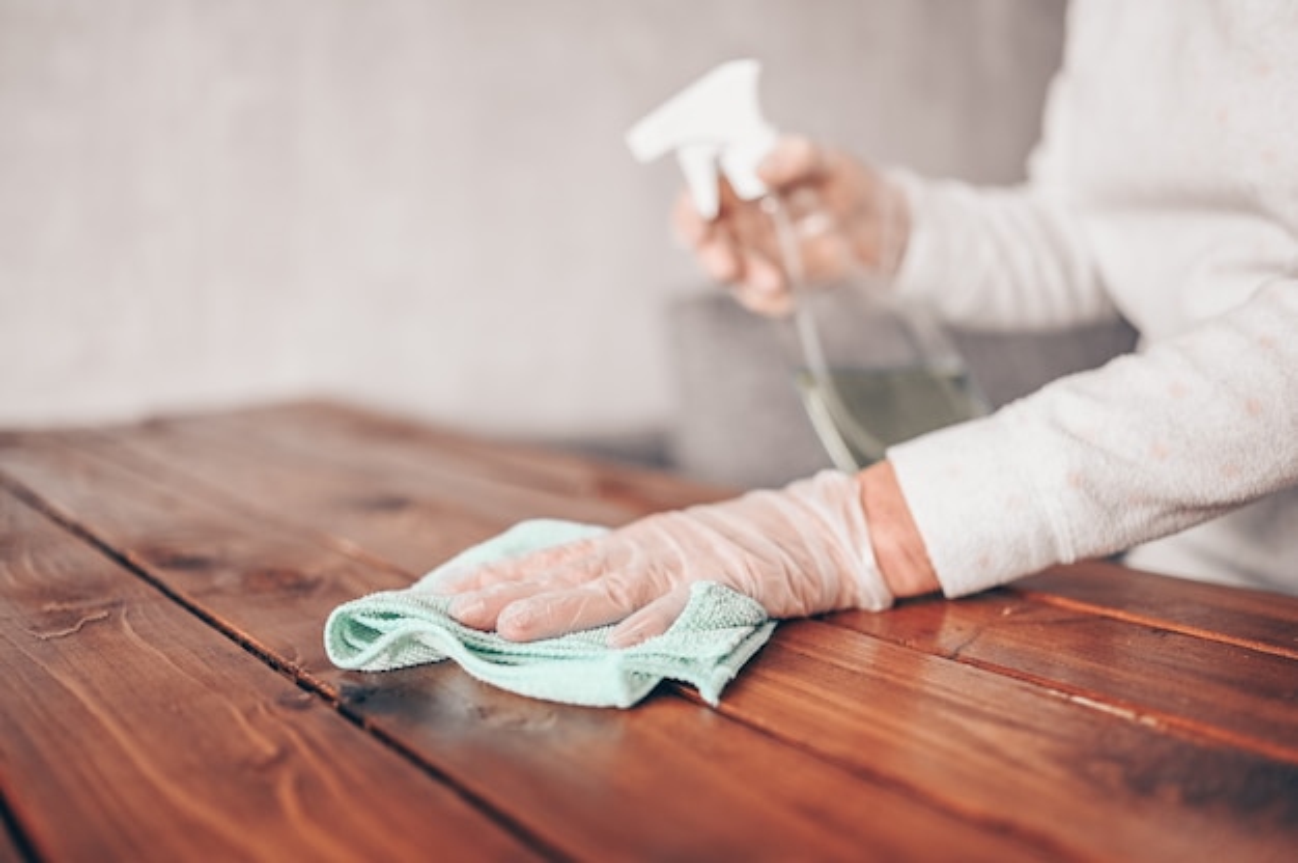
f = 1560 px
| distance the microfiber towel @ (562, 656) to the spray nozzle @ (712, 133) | 388 mm |
